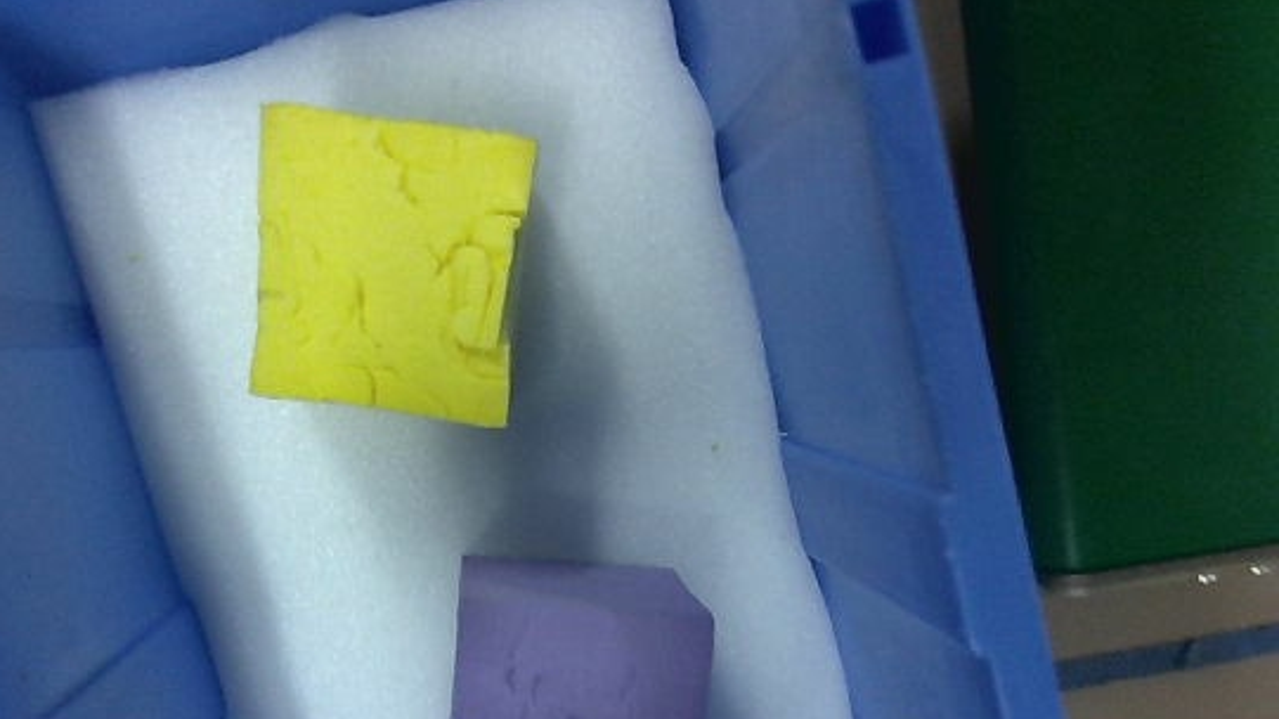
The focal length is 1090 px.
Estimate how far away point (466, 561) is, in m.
0.291
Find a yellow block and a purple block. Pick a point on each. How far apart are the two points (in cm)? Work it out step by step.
Yellow block: pixel (384, 263), depth: about 23.2 cm
Purple block: pixel (570, 713), depth: about 23.8 cm
Offset in the image plane: about 10.4 cm
Depth offset = 23.8 - 23.2 = 0.6 cm
Distance = sqrt(offset in the image plane^2 + depth offset^2) = sqrt(10.4^2 + 0.6^2) = 10.4 cm
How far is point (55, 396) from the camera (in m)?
0.264
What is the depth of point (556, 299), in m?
0.293
